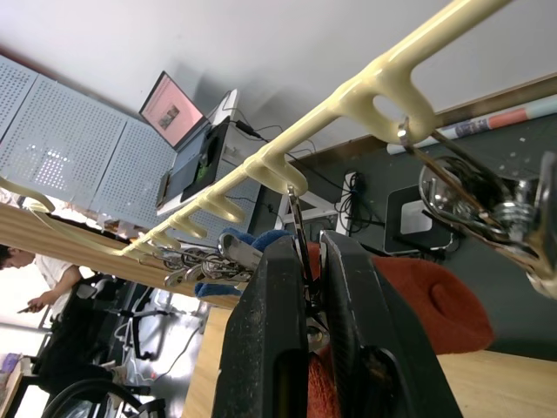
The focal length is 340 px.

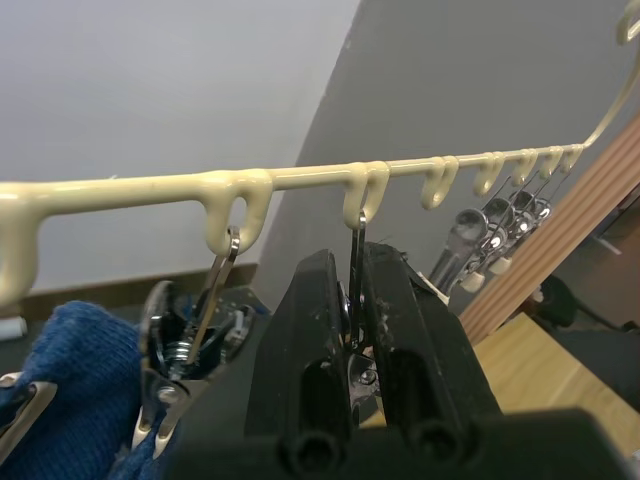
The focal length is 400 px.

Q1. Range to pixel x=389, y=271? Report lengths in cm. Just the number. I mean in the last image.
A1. 8.3

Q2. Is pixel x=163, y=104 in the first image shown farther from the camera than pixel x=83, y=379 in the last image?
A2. Yes

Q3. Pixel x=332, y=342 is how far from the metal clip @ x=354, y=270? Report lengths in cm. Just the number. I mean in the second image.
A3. 2.6

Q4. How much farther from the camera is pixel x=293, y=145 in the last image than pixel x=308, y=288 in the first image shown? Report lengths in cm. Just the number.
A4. 87.7

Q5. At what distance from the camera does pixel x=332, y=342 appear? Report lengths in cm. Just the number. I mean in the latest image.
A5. 6.9

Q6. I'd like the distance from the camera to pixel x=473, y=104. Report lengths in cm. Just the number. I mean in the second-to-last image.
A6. 102.4

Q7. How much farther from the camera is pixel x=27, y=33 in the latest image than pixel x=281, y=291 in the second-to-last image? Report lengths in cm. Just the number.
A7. 47.2

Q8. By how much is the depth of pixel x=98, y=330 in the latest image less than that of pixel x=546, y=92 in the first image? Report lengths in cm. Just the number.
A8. 80.6

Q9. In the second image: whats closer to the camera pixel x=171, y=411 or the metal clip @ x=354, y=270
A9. metal clip @ x=354, y=270

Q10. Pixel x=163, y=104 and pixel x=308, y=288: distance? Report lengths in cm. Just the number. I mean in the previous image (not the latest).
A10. 134.7

